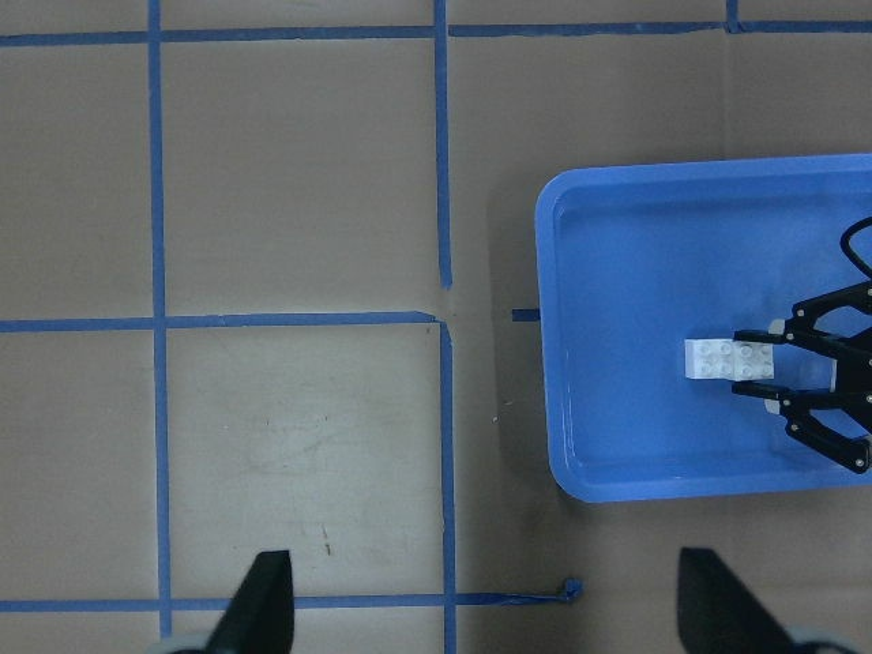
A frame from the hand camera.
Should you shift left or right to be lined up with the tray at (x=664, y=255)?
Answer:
right
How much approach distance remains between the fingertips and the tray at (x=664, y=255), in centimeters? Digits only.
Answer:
39
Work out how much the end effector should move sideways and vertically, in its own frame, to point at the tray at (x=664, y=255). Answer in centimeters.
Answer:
right by 17 / up by 8
